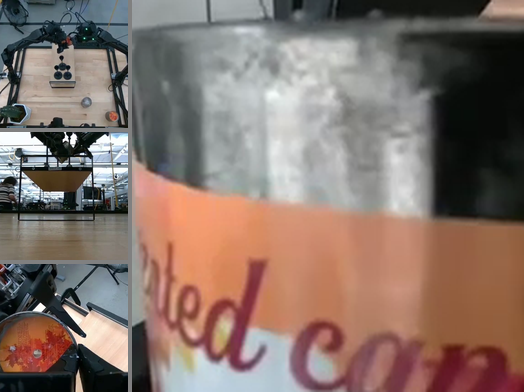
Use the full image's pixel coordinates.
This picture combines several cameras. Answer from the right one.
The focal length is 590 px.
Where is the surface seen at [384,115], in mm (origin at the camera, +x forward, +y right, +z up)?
(42, 4, 6)

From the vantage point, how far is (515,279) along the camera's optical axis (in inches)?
1.60

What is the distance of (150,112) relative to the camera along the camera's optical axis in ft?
0.184

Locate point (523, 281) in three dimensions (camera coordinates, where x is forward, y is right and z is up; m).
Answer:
(0.041, 0.014, -0.006)

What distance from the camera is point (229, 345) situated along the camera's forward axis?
0.052m

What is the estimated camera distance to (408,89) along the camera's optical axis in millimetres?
41

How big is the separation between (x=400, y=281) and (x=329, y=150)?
0.011 m

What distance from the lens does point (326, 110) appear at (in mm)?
43

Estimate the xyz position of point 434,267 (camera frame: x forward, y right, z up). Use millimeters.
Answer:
(42, 8, -5)

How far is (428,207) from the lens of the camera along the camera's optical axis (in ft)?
0.137

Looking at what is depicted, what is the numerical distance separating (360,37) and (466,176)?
1.2 centimetres

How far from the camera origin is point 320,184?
45 mm

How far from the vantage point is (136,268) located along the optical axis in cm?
155.2

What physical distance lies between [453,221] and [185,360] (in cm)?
3.0

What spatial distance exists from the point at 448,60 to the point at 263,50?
0.014 meters

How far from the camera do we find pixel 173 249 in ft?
0.184

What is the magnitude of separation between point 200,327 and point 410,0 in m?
0.058
